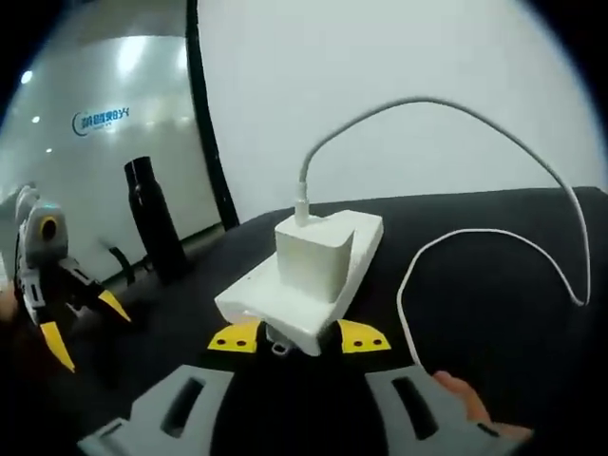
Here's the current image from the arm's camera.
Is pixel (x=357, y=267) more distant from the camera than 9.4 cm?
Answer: yes
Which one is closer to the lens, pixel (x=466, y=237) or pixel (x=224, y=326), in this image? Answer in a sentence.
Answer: Comparing pixel (x=466, y=237) and pixel (x=224, y=326), the smaller distance from the camera belongs to pixel (x=224, y=326).
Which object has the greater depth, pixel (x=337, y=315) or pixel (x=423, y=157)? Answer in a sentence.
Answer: Of pixel (x=337, y=315) and pixel (x=423, y=157), the camera is farther from pixel (x=423, y=157).
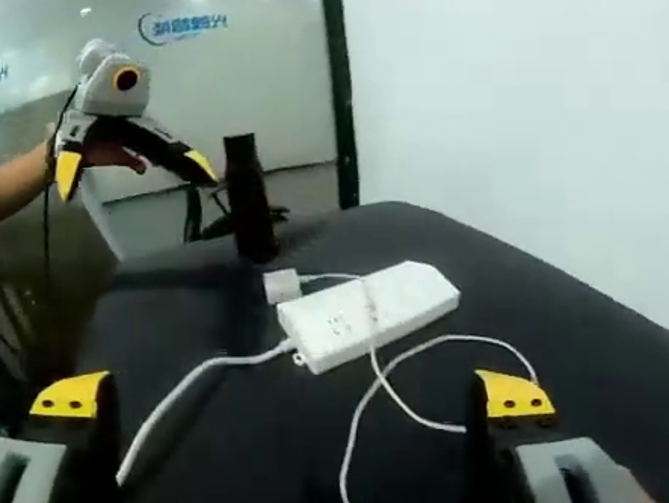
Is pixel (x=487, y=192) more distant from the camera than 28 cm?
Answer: yes
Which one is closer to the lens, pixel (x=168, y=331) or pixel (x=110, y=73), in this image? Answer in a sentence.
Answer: Comparing pixel (x=168, y=331) and pixel (x=110, y=73), the smaller distance from the camera belongs to pixel (x=110, y=73).
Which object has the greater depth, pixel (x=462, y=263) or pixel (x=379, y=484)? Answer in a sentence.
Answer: Of pixel (x=462, y=263) and pixel (x=379, y=484), the camera is farther from pixel (x=462, y=263).
